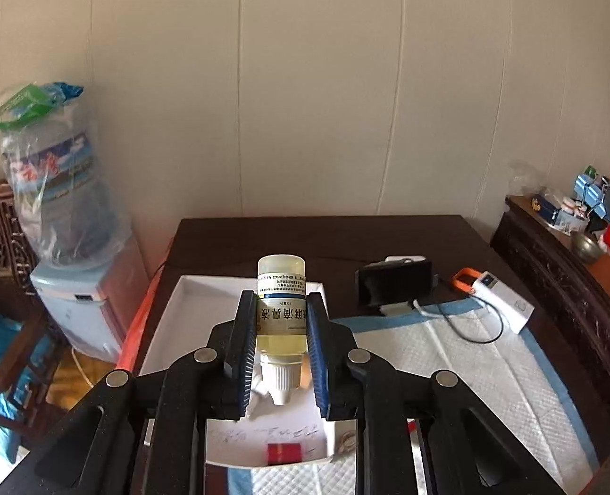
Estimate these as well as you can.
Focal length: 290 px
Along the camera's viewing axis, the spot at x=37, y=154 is 35.5 cm out.
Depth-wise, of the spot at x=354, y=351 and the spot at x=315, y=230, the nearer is the spot at x=354, y=351.
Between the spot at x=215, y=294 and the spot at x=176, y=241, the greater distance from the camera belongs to the spot at x=176, y=241.
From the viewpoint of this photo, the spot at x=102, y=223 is 55.2 cm away.
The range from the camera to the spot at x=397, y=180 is 77.2 cm.
